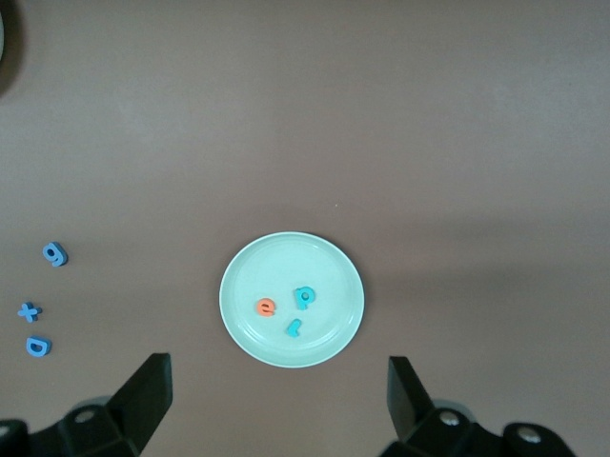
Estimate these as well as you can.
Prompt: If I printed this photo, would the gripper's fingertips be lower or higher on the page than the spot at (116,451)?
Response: higher

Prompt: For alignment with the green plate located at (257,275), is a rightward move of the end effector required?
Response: no

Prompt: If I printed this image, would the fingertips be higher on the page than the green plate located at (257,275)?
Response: no

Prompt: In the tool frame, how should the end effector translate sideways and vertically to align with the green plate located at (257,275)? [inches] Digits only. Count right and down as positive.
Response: [-2.2, 1.8]

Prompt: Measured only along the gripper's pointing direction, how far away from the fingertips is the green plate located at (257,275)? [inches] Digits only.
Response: 14.0

